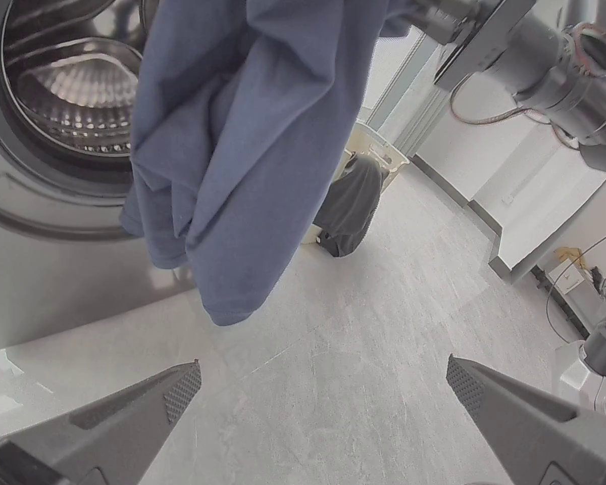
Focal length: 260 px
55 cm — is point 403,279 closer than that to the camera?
No.
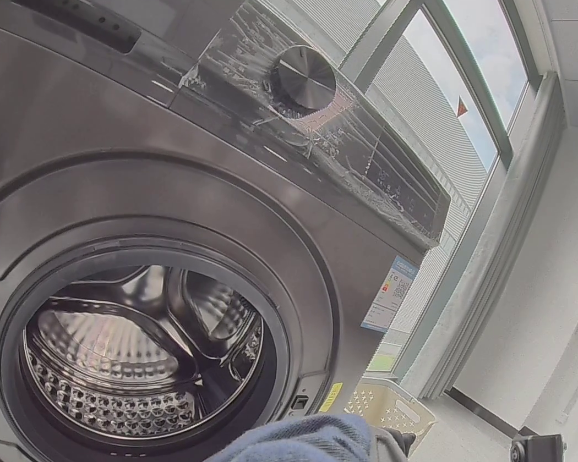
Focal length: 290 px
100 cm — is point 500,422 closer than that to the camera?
No.
